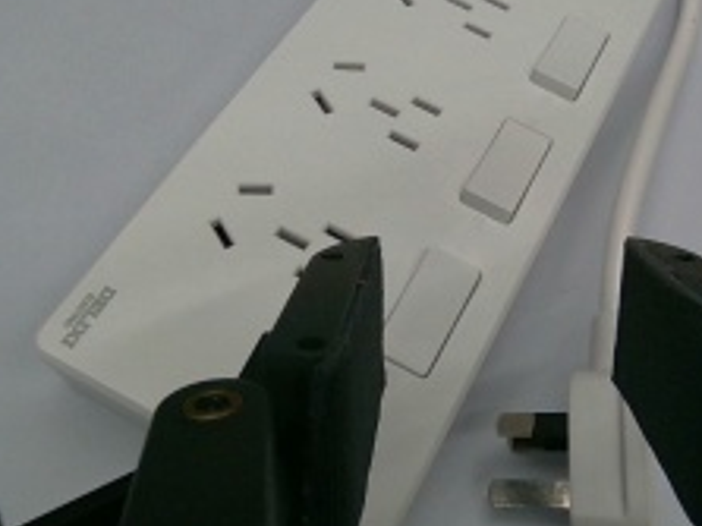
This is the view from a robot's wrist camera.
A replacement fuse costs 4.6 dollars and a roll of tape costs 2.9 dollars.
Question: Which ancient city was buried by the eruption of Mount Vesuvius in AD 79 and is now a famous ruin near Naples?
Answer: Pompeii

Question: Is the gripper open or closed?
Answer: The gripper is open.

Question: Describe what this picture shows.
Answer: A black gripper is held over a white power strip with sockets and switches, with a white plug and cable beside it on a pale surface.

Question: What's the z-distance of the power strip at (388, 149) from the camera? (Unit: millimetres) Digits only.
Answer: 174

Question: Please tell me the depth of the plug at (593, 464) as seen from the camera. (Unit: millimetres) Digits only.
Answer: 131

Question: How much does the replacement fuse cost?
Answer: 4.6 dollars

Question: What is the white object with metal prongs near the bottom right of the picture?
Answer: It is an electrical plug.

